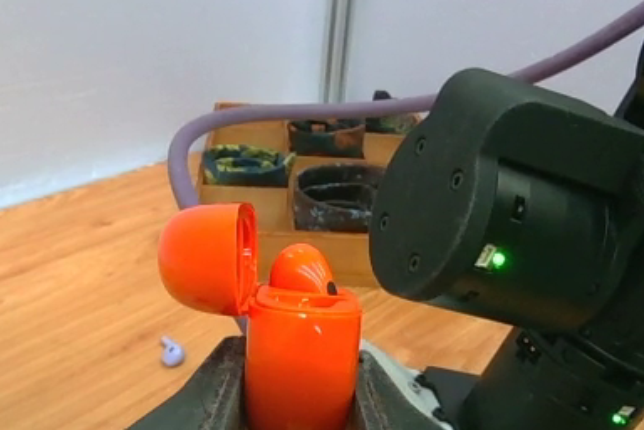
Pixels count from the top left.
<question>How far does the camera sit from the orange disc seen at (208,246) (cm)? A rough figure will do. Write numbers in words.</question>
<answer>eleven centimetres</answer>
<question>Planning a pinch grasp: is the orange disc seen at (208,246) narrower than the 4 centimetres finger gap? Reply YES or NO.</question>
<answer>YES</answer>
